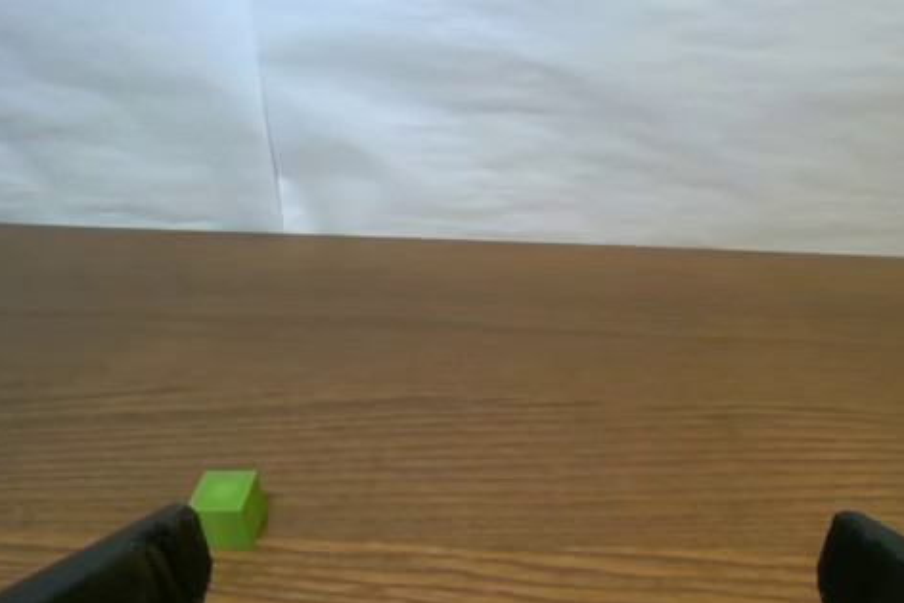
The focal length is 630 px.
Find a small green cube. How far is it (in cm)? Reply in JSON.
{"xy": [230, 500], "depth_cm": 30.1}
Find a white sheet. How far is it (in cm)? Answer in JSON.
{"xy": [85, 123], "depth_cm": 57.9}
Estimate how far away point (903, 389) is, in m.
0.437
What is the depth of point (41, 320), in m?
0.478
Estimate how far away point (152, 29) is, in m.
0.534
